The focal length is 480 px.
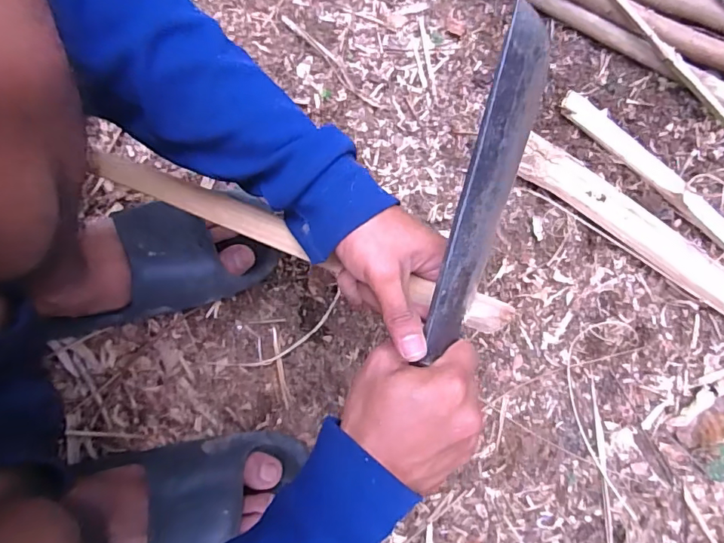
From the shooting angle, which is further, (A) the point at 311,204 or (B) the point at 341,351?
(B) the point at 341,351

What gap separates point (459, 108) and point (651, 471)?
1.425ft

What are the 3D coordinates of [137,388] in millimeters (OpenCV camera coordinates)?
(-225, 118, 533)

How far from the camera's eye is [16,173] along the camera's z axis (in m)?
0.227

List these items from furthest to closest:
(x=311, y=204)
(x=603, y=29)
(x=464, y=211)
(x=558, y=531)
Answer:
(x=603, y=29) → (x=558, y=531) → (x=311, y=204) → (x=464, y=211)

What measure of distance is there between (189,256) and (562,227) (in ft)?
1.257

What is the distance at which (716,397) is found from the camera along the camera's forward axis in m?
0.453

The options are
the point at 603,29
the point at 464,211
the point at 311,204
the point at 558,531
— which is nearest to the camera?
the point at 464,211

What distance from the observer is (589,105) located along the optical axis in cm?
50.3

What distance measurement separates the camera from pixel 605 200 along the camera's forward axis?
1.585 feet

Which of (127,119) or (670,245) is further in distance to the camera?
(670,245)

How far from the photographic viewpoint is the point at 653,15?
491mm

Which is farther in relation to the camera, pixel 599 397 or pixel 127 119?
pixel 599 397

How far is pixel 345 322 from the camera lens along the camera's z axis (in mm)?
514

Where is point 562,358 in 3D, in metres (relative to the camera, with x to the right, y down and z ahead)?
(0.211, 0.091, 0.484)

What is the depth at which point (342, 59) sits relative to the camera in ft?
1.829

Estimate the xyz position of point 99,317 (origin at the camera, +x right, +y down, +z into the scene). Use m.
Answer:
(-0.254, 0.045, 0.518)

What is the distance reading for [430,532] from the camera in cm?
47.6

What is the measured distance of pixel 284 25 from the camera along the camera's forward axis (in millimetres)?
575

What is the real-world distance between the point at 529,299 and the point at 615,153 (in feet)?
0.615

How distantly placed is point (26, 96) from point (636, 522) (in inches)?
21.92

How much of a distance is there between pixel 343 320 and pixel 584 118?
342mm

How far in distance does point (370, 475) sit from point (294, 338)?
0.243m
